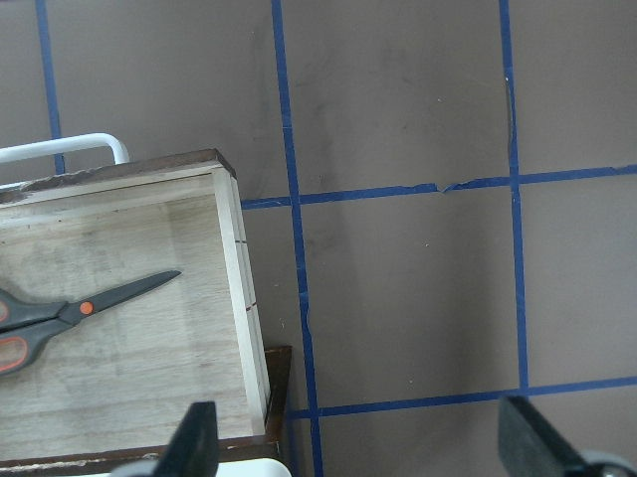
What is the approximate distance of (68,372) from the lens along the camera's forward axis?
1.259ft

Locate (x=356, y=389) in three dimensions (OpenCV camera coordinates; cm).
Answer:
(3.6, 17.2, 51.4)

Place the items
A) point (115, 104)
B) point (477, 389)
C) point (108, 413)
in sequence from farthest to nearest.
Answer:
point (477, 389)
point (115, 104)
point (108, 413)

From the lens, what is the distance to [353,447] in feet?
1.707

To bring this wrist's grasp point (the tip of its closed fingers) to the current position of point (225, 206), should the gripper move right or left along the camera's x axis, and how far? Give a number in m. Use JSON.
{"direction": "left", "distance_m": 0.084}

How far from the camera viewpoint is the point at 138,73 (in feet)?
1.572

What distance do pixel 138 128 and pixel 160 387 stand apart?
0.875 feet

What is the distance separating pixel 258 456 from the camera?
29.7 centimetres

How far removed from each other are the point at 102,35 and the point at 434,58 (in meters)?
0.347

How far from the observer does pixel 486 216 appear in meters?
0.500

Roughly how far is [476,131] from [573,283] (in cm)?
20.1

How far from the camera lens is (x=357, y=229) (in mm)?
498

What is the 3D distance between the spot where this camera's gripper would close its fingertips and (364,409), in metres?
0.384

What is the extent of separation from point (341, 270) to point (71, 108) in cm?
33.3

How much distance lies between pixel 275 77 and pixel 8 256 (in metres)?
0.299

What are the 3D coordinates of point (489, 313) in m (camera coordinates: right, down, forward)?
(0.182, 0.086, 0.509)

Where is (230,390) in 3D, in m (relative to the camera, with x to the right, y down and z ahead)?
(-0.078, 0.129, 0.383)

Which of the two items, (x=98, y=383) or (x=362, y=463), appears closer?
(x=98, y=383)

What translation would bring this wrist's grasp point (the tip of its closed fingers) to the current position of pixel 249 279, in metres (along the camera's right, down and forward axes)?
(-0.075, -0.022, 0.233)

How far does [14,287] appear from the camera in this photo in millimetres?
385

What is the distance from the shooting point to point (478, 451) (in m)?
0.524

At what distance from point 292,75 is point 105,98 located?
0.198 metres

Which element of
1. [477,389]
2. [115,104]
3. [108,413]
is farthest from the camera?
[477,389]

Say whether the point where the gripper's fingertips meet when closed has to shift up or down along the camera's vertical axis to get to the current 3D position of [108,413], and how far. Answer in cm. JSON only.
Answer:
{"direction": "down", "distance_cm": 8.9}

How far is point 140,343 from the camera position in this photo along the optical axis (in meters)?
0.384

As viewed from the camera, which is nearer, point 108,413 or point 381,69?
point 108,413

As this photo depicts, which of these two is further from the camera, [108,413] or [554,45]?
[554,45]
